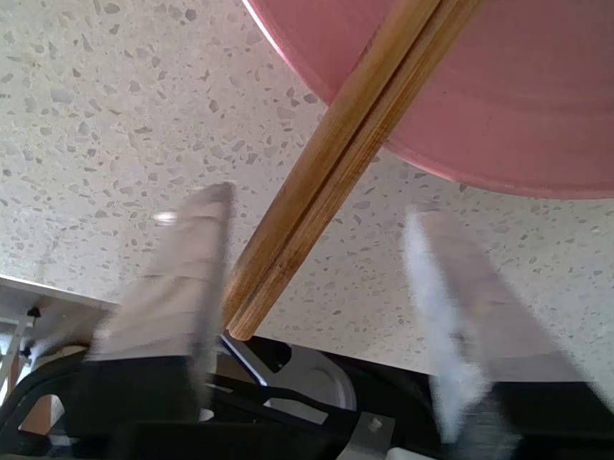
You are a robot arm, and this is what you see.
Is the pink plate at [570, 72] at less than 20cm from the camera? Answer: Yes
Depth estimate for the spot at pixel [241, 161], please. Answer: I'd say 14.6cm.
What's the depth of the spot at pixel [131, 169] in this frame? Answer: 14.4cm, roughly.
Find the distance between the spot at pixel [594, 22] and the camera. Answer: Roughly 12.6cm from the viewpoint.
